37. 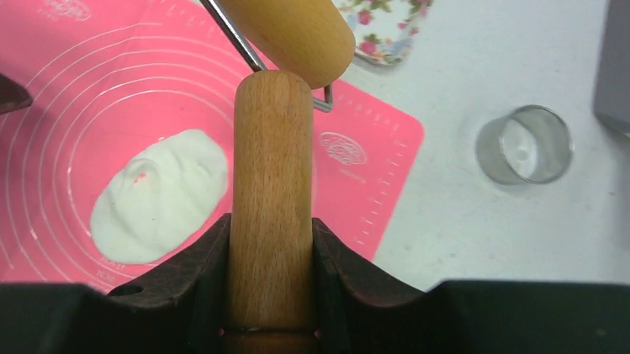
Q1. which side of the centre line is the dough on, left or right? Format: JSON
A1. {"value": "left"}

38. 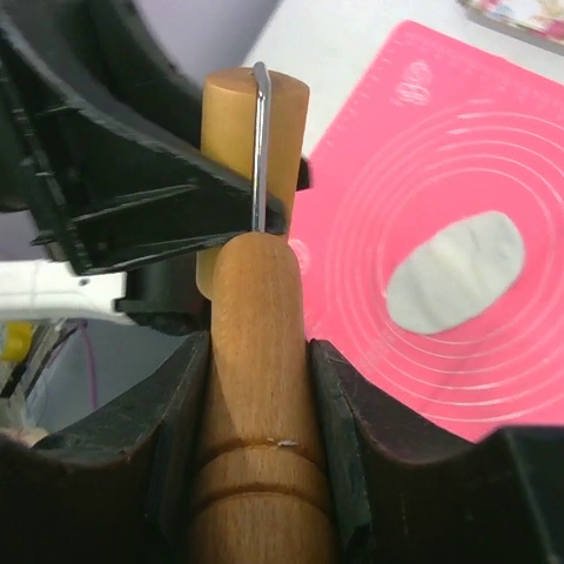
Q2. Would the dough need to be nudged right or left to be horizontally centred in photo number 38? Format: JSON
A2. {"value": "left"}

